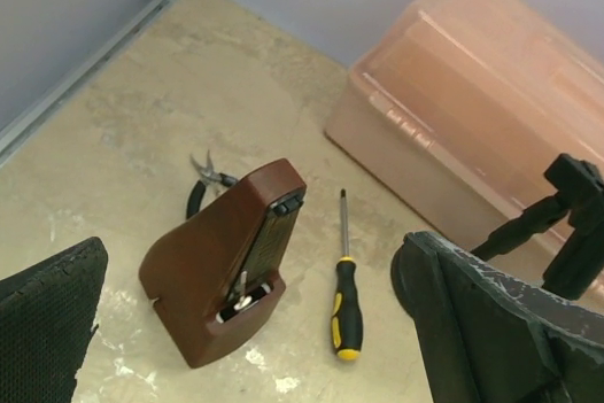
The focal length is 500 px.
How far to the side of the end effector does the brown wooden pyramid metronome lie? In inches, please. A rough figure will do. left: 2 in
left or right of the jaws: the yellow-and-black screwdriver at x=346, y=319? right
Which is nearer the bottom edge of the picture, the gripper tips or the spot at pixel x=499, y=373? the spot at pixel x=499, y=373
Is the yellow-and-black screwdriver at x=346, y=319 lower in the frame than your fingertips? yes
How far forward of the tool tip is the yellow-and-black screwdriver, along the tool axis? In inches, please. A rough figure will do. 5 in
